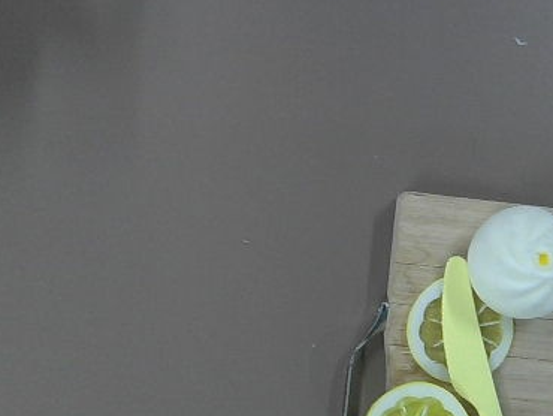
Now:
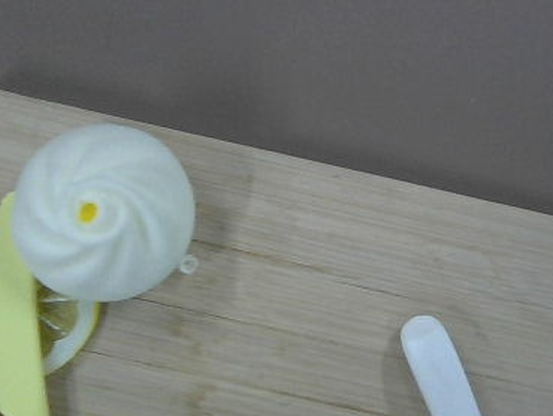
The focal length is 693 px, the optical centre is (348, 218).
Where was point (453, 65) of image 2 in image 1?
out of view
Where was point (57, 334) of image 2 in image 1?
[492, 346]
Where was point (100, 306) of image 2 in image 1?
[515, 325]
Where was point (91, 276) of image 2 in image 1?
[542, 299]
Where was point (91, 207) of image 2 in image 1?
[545, 255]
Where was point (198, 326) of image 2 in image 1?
out of view
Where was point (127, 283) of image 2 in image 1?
out of view
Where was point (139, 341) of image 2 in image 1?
[539, 346]
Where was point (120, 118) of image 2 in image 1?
[503, 203]
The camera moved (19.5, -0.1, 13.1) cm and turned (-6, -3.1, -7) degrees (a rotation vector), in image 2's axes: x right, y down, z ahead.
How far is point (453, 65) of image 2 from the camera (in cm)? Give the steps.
Match in image 1: out of view, so can't triangulate
Estimated depth ≈ 27.1 cm
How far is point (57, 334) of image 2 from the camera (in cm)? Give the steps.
Match in image 1: (492, 346)
Lens distortion: small
With the camera's turn undone = (492, 346) rotated by (6, 3.1, 7) degrees = (517, 292)
Shift in x = 517 − 57 = 460 px
Pixels from centre = 517 − 348 = 169 px
Depth = (focal length × move right − pixels from centre × move ahead) ÷ shift = (693 × 19.5 − 169 × 13.1) ÷ 460 = (13513.5 − 2213.9) ÷ 460 = 11299.6 ÷ 460 = 24.6 cm
